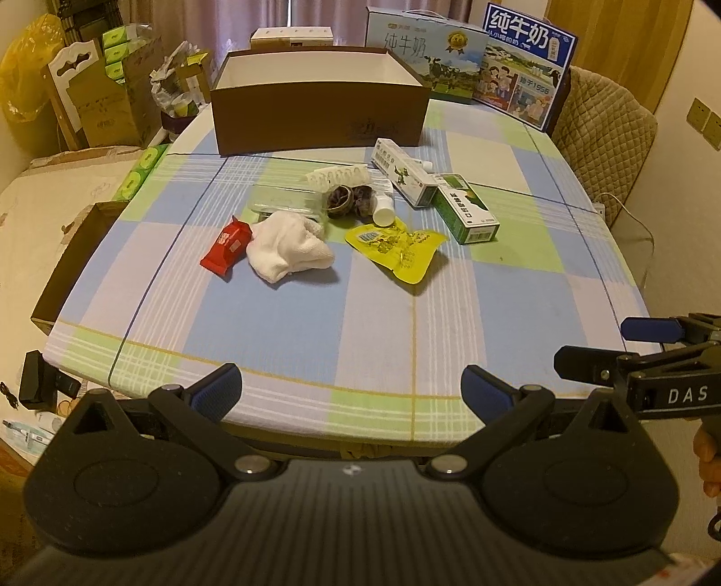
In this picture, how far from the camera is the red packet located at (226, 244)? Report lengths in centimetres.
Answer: The red packet located at (226, 244) has a depth from the camera of 34 cm.
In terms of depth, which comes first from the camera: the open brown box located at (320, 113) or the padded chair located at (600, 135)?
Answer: Checking the open brown box located at (320, 113) against the padded chair located at (600, 135), the one with less depth is the open brown box.
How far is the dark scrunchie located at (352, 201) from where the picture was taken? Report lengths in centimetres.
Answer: The image puts the dark scrunchie located at (352, 201) at a depth of 39 cm.
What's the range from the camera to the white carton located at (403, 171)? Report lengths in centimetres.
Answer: As far as I can tell, the white carton located at (403, 171) is 45 cm from the camera.
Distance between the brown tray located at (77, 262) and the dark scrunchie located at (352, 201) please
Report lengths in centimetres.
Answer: The distance from the brown tray located at (77, 262) to the dark scrunchie located at (352, 201) is 64 cm.
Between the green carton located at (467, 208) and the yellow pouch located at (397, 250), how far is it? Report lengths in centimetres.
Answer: Measured point to point, the yellow pouch located at (397, 250) and the green carton located at (467, 208) are 13 cm apart.
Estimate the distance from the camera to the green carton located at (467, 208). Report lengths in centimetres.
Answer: The z-distance from the camera to the green carton located at (467, 208) is 41 cm.
